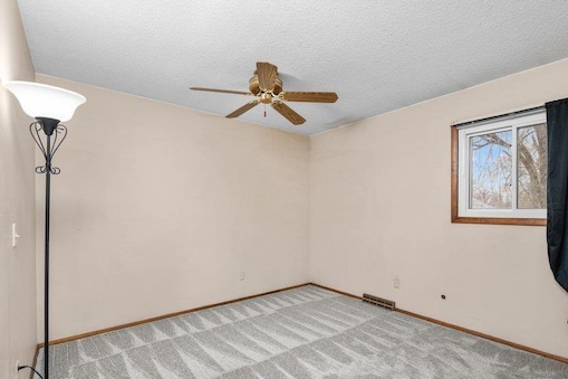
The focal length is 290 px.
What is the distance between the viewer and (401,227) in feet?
11.2

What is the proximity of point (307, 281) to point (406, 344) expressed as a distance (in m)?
2.29

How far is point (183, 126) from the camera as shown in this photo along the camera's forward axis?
3.60 meters

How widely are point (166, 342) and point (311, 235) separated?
2.66 metres

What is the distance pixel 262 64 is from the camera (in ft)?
6.63

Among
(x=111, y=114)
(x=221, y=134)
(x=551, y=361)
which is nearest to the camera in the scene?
(x=551, y=361)

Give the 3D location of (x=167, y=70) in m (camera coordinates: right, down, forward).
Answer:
(-1.02, -1.03, 2.71)

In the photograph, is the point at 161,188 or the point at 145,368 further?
the point at 161,188

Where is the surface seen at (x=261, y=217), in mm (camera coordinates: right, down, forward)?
(-316, 421, 4227)

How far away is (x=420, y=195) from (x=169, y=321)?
10.4ft

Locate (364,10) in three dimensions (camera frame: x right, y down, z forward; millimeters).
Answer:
(507, -1106, 1866)

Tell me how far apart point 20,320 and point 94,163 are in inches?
63.5

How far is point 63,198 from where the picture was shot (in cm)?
284

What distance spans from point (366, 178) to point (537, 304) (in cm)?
220

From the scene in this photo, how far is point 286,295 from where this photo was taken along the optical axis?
4.09 meters

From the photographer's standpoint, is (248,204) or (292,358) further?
(248,204)

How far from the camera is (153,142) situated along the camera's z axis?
3.38 metres

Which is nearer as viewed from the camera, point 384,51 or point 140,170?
point 384,51

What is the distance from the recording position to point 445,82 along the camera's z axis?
2811mm

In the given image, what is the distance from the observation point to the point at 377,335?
8.94ft

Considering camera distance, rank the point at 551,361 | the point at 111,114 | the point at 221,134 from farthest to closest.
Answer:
the point at 221,134
the point at 111,114
the point at 551,361

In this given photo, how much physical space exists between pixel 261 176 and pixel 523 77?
3100 millimetres

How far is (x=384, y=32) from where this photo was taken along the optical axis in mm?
2076
